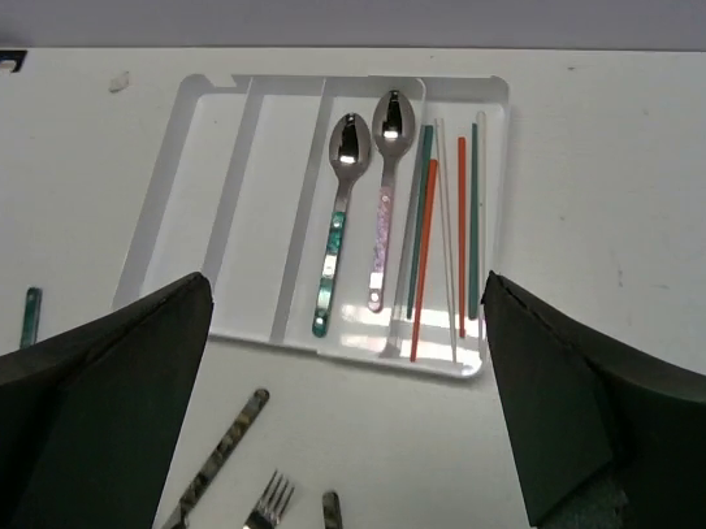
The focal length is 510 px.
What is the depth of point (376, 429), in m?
0.424
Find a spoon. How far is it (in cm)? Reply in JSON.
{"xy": [349, 151], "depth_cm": 48.5}
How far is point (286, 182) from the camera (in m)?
0.511
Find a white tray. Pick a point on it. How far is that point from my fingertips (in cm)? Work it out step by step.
Where the fingertips would meet: pixel (346, 286), depth ≈ 14.9 cm
White tray: pixel (242, 189), depth ≈ 51.9 cm
Ahead = object depth − fingertip depth = 51.9 − 14.9 = 37.0 cm
Right of the fingertips ≈ -12.2 cm
Down from the fingertips ≈ -5.8 cm
Straight-line distance = √(ahead² + right² + down²) = √(37.0² + (-12.2)² + (-5.8)²) = 39.4 cm
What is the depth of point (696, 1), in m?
0.427
